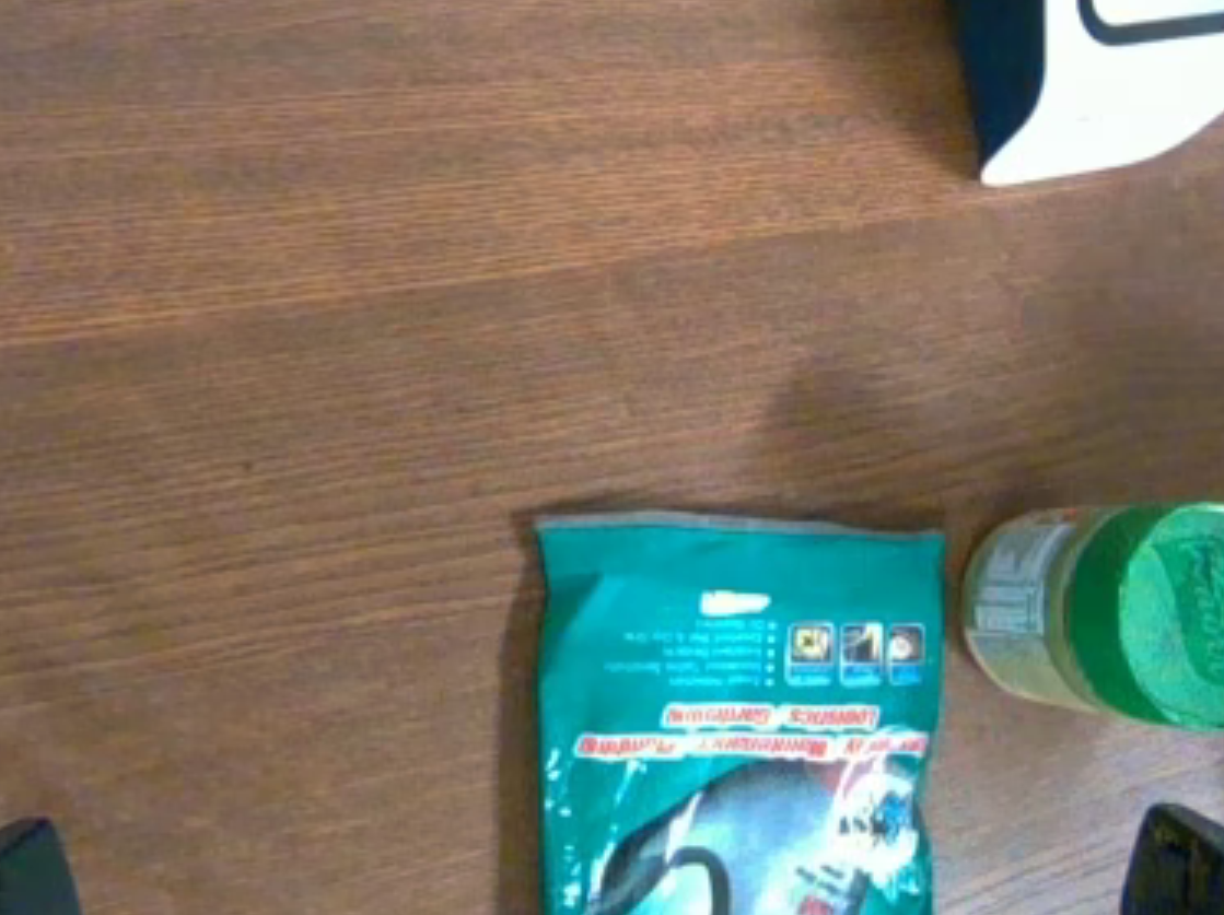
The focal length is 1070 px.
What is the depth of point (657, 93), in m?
0.366
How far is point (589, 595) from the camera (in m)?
0.337
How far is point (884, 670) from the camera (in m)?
0.348
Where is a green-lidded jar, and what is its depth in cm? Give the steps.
Position in the image: (1133, 605)
Endpoints: (1135, 506), (1135, 719)
Size in pixels = 719 - 506 = 213 px
Actual size ~ 6.2 cm
Distance = focal length * actual size / size in pixels = 1070 * 6.2 / 213 = 31.1 cm
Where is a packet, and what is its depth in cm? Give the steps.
Position in the image: (739, 641)
Endpoints: (546, 800), (917, 800)
Size in pixels = 917 - 546 = 371 px
Actual size ~ 12.3 cm
Distance = focal length * actual size / size in pixels = 1070 * 12.3 / 371 = 35.5 cm
